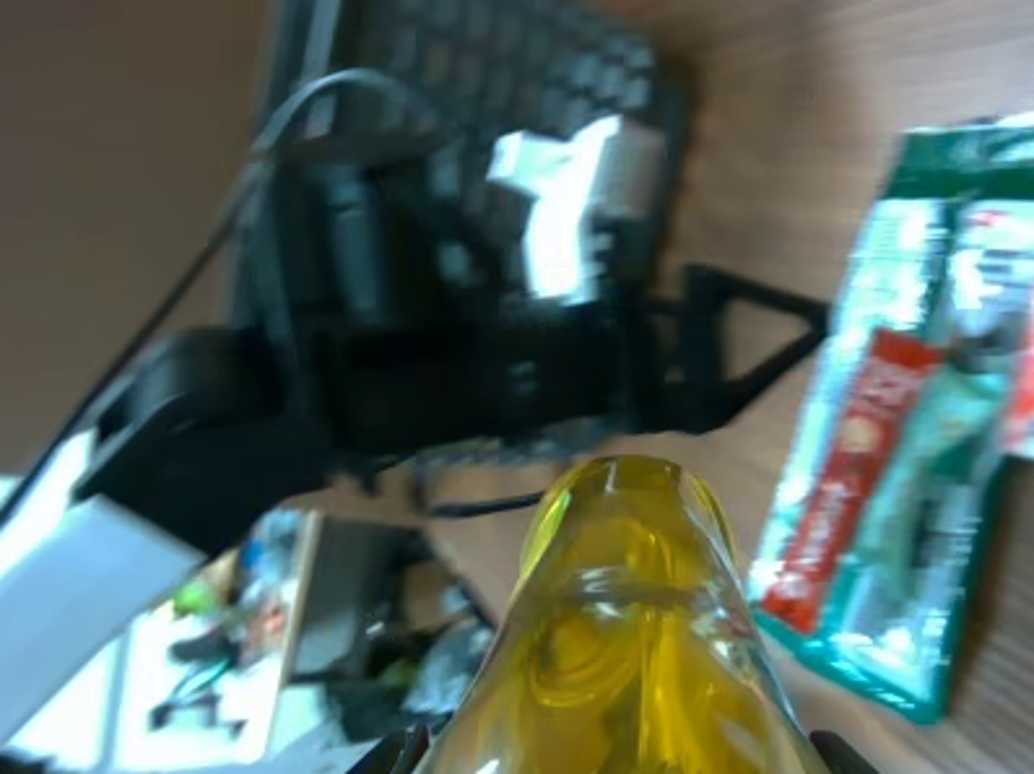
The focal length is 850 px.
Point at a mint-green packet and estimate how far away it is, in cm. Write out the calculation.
Pixel: (991, 222)
Endpoints: (827, 677), (1032, 116)
Apparent span = √((1032 - 827)² + (677 - 116)²) = 597 px
True span ≈ 29.8 cm
Depth = focal length × true span / apparent span = 850 × 29.8 / 597 = 42.4 cm
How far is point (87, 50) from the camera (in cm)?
71.0
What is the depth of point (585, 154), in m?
0.35
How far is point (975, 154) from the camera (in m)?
0.42
